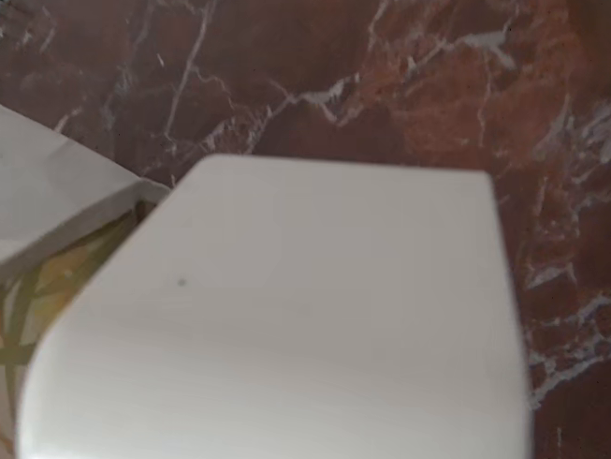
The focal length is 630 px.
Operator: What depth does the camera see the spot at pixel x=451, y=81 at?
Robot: 27.3 centimeters.
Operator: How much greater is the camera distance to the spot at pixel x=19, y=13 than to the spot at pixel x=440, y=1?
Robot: 38.8 centimeters.
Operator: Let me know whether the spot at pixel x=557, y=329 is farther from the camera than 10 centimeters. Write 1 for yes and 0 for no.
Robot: 1
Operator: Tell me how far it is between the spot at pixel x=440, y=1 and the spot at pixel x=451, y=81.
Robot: 3.7 centimeters.
